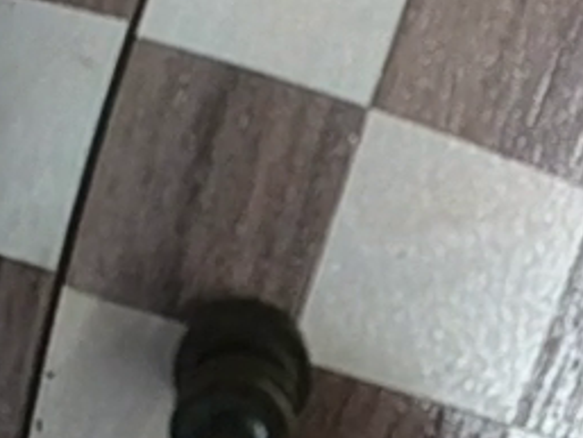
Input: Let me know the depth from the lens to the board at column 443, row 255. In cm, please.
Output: 8.8
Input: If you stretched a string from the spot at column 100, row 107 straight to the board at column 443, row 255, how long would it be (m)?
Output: 0.043
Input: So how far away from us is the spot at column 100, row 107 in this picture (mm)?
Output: 87
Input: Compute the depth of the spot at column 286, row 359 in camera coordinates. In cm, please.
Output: 7.9
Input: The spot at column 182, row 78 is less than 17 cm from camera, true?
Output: yes
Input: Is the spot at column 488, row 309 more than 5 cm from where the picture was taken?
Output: yes
